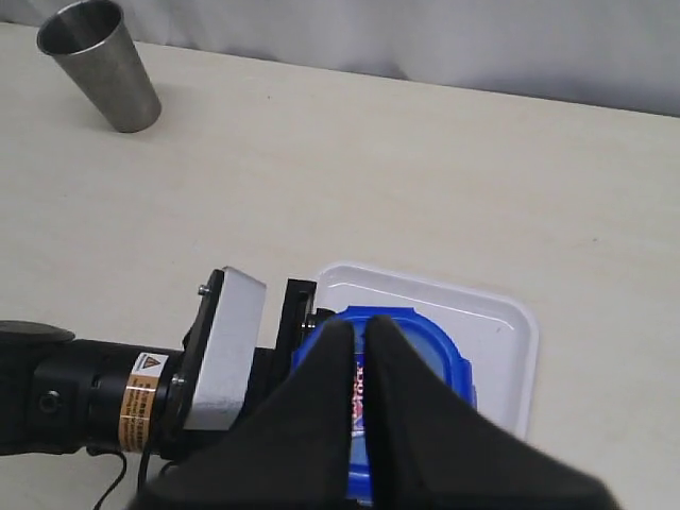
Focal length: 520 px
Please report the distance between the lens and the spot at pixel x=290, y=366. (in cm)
The spot at pixel x=290, y=366 sits about 26.4cm away.
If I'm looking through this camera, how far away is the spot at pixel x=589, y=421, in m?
Approximately 0.393m.
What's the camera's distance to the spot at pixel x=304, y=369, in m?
Somewhere near 0.090m.
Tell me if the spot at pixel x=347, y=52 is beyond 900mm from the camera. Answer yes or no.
no
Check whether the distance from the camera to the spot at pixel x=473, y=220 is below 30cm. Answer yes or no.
no
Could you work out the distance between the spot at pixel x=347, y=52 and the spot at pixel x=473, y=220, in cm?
Roughly 25.6cm in a straight line.
